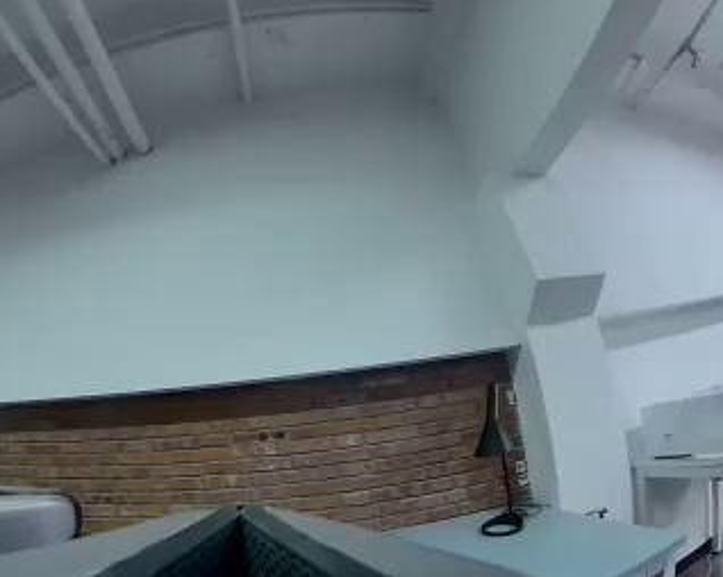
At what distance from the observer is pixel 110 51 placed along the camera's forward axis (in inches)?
53.33

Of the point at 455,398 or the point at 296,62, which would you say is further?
the point at 296,62

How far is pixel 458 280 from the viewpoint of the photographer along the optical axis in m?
1.620

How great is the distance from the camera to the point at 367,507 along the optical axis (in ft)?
4.151

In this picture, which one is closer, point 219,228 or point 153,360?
point 153,360

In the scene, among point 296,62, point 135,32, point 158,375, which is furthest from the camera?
point 296,62

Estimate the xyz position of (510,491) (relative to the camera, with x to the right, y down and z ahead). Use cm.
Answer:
(61.4, 73.7, 121.1)

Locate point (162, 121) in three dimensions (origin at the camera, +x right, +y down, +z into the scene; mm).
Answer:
(-1127, -1076, 1781)

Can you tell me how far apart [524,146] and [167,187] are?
1696mm

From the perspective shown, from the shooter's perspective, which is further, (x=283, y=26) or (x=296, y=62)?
(x=296, y=62)

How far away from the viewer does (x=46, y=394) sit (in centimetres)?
102.5

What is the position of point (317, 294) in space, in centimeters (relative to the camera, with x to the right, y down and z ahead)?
(-18.3, 2.2, 146.2)

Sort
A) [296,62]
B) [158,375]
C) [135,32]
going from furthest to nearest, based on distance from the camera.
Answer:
[296,62], [135,32], [158,375]

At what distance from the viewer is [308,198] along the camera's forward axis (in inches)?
65.48

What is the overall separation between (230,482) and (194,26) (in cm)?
227.2

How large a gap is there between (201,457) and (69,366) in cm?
73.7

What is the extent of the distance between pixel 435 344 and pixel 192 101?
193.1cm

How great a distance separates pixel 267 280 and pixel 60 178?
4.913 ft

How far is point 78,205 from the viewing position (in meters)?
1.448

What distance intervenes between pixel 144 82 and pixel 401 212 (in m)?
1.612

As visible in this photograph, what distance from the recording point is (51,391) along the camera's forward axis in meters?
1.035

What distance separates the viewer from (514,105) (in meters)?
1.499

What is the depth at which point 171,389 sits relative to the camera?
1.184 metres
